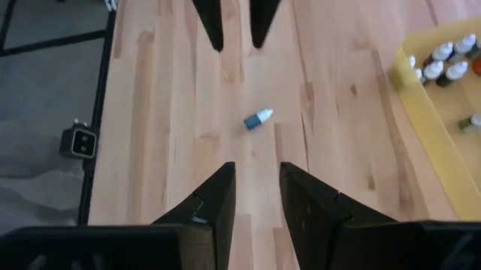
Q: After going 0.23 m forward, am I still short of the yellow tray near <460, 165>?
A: no
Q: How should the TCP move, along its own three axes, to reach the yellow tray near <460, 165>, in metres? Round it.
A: right: 0.24 m, then down: 0.07 m, then forward: 0.14 m
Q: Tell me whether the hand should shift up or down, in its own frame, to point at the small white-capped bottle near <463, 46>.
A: up
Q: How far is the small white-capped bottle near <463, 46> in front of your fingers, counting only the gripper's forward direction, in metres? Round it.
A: 0.26 m
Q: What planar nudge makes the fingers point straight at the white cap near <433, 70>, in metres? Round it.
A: right: 0.25 m, then up: 0.02 m
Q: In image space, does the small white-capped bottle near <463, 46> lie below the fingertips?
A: no
